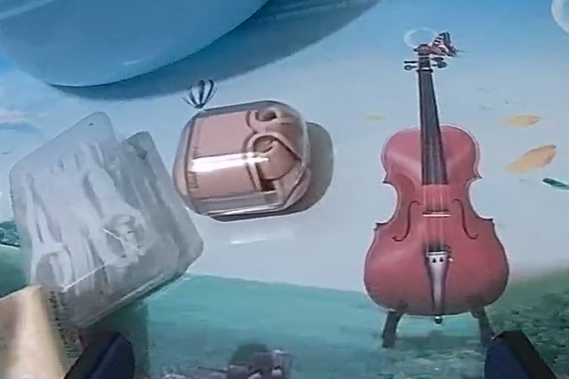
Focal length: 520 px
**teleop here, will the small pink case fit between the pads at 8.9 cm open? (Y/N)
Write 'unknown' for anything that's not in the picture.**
Y.

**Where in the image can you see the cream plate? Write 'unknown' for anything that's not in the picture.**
unknown

